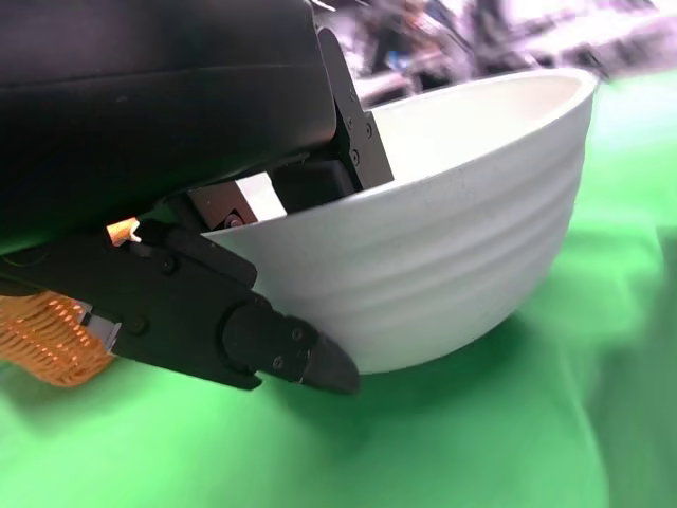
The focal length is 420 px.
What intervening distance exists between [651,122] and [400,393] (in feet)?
1.407

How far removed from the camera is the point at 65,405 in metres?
0.241

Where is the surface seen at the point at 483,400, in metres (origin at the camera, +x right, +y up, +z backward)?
(0.055, -0.058, -0.166)

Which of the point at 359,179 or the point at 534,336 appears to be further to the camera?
the point at 534,336

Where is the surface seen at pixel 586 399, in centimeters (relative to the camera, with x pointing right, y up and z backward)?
(9.1, -5.5, -15.6)

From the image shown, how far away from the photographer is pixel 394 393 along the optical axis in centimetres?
18.3

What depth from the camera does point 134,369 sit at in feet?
0.836

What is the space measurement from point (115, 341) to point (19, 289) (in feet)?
0.068

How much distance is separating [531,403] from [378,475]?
0.212 feet

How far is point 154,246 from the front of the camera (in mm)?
98

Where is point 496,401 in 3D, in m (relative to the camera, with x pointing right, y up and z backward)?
(0.060, -0.058, -0.164)

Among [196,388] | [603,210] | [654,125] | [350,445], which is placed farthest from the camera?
[654,125]

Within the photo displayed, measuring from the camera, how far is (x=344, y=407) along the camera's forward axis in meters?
0.183

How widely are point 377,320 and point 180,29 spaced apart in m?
0.101

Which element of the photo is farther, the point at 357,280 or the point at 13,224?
the point at 357,280

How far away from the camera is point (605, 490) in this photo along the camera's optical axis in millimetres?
127

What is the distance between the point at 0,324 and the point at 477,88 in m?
0.309

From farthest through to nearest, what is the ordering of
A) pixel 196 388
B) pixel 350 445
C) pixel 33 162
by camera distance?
pixel 196 388 > pixel 350 445 > pixel 33 162

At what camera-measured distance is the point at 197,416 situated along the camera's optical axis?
7.98 inches

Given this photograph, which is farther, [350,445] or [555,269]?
[555,269]

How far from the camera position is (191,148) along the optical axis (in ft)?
0.245

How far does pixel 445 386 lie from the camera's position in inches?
7.02
